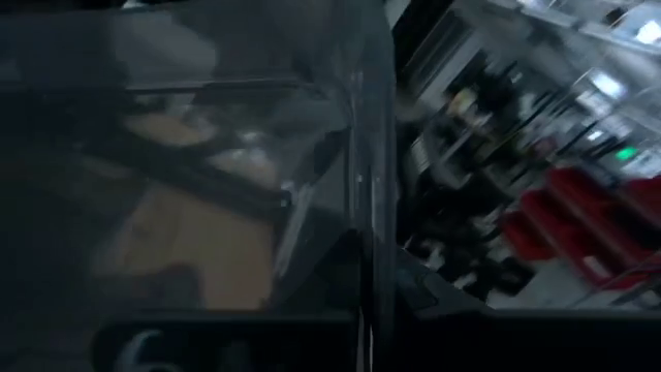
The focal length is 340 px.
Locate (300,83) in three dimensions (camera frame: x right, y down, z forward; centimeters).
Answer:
(-2.3, -7.4, 23.5)

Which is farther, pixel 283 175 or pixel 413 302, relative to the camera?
pixel 283 175

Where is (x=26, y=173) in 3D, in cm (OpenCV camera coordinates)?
(-21.7, -1.1, 23.4)

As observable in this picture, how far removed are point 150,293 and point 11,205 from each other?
117mm

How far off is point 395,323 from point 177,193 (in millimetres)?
207

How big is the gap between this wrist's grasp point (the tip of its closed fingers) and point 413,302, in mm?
47

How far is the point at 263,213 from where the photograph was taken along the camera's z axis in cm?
23.0

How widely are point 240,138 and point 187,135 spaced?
0.039 m

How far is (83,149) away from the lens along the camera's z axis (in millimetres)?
239

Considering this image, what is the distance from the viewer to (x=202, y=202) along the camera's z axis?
0.767 feet

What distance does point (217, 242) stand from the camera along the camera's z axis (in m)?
0.227

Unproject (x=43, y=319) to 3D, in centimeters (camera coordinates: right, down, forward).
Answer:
(-19.0, 8.6, 21.7)

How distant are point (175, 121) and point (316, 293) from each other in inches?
8.62

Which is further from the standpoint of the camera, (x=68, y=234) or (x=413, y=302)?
(x=68, y=234)

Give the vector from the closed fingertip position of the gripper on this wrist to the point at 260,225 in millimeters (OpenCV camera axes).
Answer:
(-59, 6, 118)

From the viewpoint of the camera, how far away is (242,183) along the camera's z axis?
234mm

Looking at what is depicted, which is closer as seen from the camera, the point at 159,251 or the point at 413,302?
the point at 413,302

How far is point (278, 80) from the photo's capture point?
235 millimetres

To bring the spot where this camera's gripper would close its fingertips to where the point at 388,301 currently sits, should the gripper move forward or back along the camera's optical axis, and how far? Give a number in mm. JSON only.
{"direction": "back", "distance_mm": 36}

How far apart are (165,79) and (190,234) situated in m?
0.113

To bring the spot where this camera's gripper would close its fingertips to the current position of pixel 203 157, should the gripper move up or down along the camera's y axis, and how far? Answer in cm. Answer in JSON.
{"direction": "up", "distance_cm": 4.1}

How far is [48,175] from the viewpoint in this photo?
0.770 ft

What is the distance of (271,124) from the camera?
23.6cm

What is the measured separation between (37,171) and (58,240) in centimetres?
5.3

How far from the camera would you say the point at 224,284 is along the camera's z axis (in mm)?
219
